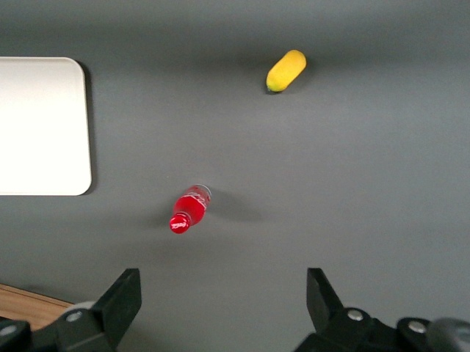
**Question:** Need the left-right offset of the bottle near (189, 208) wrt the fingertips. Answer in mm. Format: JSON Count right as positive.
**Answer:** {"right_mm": -68}

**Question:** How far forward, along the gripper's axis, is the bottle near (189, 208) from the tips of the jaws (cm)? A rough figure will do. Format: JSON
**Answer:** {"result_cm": 29}

